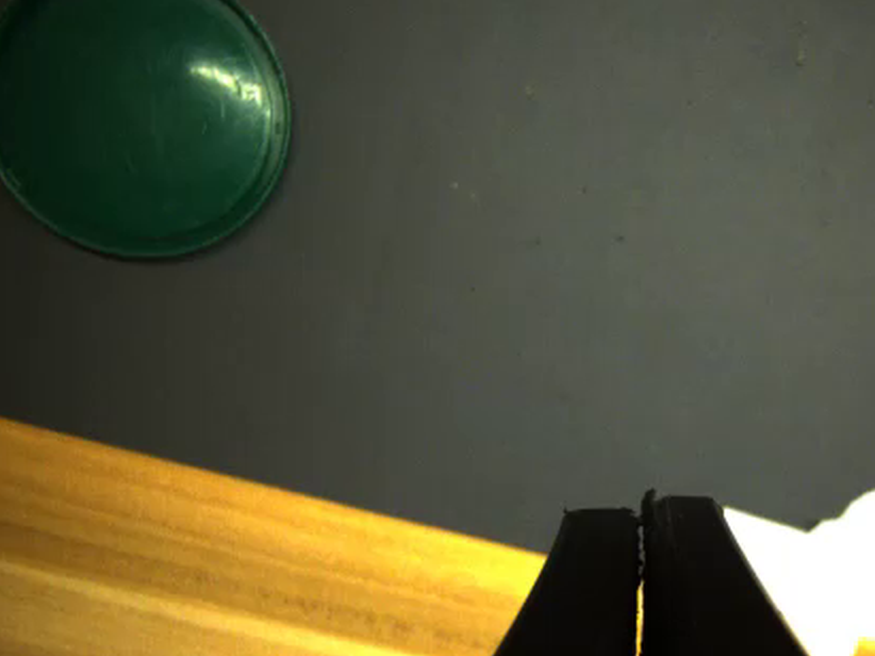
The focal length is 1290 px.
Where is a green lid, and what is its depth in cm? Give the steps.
Location: (133, 113)
Endpoints: (30, 209), (235, 4)
Apparent size = sqrt((235 - 30)**2 + (209 - 4)**2) = 290 px
Physical size ~ 8.4 cm
Depth = focal length * physical size / apparent size = 1290 * 8.4 / 290 = 37.4 cm
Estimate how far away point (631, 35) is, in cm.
41.1
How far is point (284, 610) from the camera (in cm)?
41.1
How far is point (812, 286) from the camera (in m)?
0.43
